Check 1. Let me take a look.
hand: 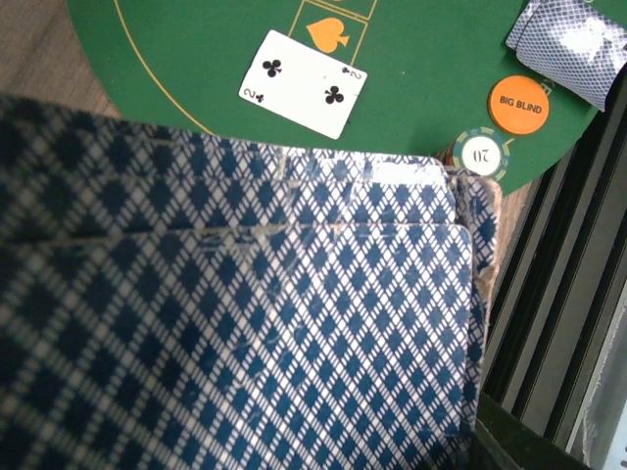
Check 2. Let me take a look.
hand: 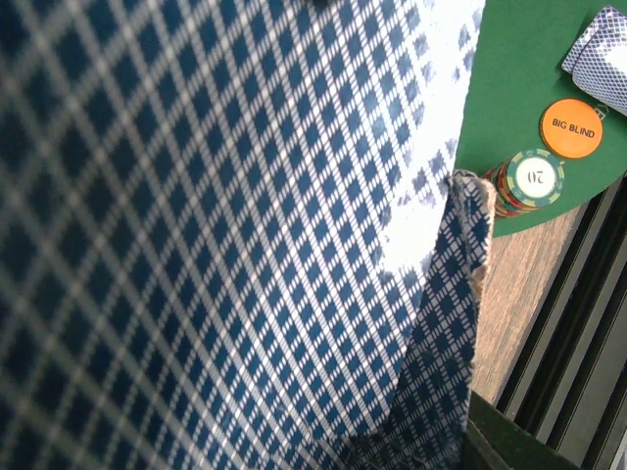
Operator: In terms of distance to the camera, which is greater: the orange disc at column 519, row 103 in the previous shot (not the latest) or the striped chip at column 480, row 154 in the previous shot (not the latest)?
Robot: orange disc
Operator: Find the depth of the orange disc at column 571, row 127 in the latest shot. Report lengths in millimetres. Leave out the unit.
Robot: 304
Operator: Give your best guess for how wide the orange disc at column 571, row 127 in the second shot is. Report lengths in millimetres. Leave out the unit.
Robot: 51
